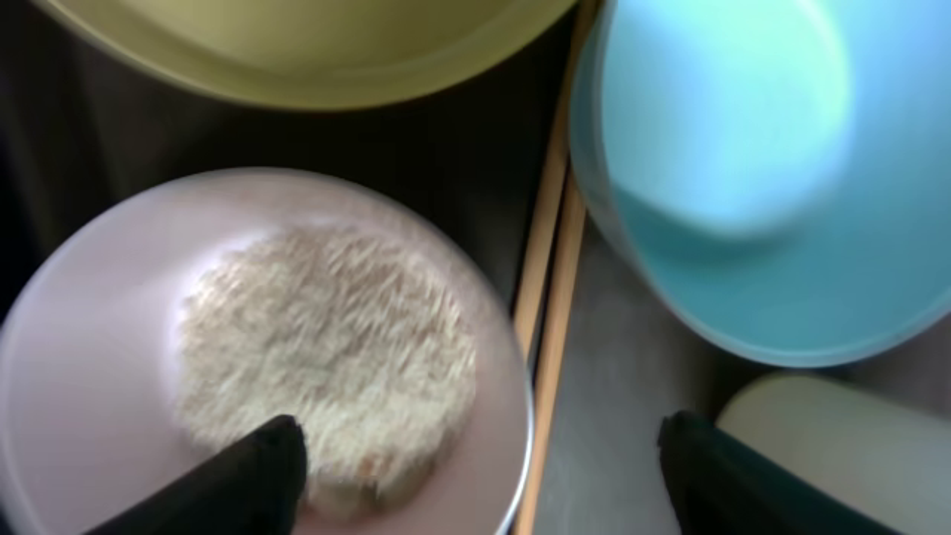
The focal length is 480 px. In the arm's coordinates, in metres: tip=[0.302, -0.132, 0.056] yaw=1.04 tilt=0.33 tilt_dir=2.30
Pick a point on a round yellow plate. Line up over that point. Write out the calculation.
Round yellow plate: at (318, 54)
Going straight down, the gripper lands at: (459, 359)
Offset right in the picture ≈ -0.039 m
Offset up in the picture ≈ 0.088 m
Picture right, in the arm's axes = (cos(yaw), sin(yaw)) = (cos(1.04), sin(1.04)) = (0.506, 0.862)
Picture up, in the arm's axes = (-sin(yaw), cos(yaw)) = (-0.862, 0.506)
Move = offset right × picture right + offset up × picture up = -0.039 × (0.506, 0.862) + 0.088 × (-0.862, 0.506) = (-0.096, 0.011) m
Target = tip + move = (0.302, -0.132) + (-0.096, 0.011) = (0.206, -0.121) m
Distance to move = √((-0.096)² + 0.011²) = 0.097 m
Lined up to begin with (within 0.02 m)? 0.097 ≥ 0.02, so no
